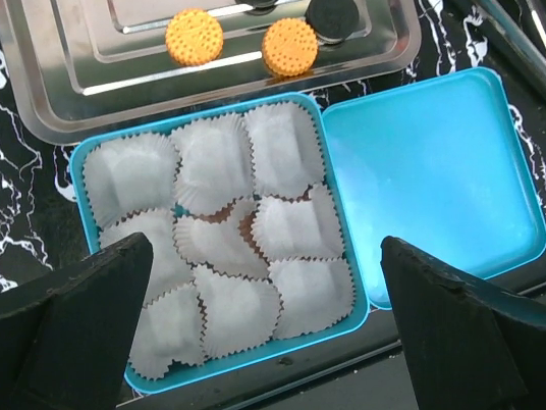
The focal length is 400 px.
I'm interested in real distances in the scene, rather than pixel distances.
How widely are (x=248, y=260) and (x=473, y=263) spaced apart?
0.212 m

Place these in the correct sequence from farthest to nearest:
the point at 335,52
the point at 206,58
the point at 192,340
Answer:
the point at 335,52
the point at 206,58
the point at 192,340

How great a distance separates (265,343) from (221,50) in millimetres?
246

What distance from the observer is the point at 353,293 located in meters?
0.324

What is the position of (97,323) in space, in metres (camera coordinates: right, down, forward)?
(-0.046, 0.031, 0.103)

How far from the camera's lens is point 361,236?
353 mm

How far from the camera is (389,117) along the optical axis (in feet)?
1.176

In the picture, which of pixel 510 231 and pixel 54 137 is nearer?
pixel 54 137

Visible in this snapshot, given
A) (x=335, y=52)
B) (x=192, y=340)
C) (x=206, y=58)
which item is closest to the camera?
(x=192, y=340)

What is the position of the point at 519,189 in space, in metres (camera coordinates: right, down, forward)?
(0.234, -0.015, 0.374)

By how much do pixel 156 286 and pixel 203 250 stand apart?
4.4cm

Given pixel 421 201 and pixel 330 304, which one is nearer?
pixel 330 304

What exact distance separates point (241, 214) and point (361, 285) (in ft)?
0.348

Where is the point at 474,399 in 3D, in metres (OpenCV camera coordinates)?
(0.044, 0.042, 0.086)

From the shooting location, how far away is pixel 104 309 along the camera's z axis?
0.351ft

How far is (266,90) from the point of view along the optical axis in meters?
0.336

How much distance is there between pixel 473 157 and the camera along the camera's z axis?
0.369 metres

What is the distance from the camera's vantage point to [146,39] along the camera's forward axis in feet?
1.084

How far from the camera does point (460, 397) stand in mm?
92

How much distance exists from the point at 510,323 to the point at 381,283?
0.291 meters

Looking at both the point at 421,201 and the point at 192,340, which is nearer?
the point at 192,340

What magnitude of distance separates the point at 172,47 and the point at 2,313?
0.293m

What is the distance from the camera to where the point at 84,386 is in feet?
0.317
